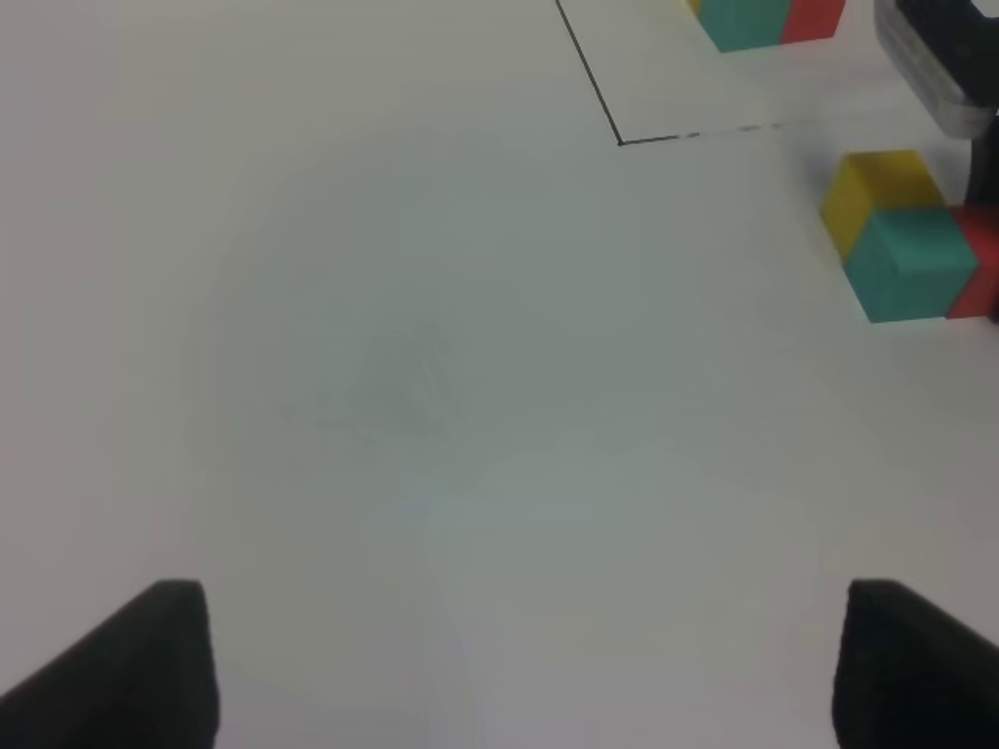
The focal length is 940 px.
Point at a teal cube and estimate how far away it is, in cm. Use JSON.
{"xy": [913, 266], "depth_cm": 44.1}
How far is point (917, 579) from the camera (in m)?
0.390
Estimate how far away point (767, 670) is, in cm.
36.5
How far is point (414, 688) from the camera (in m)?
0.356
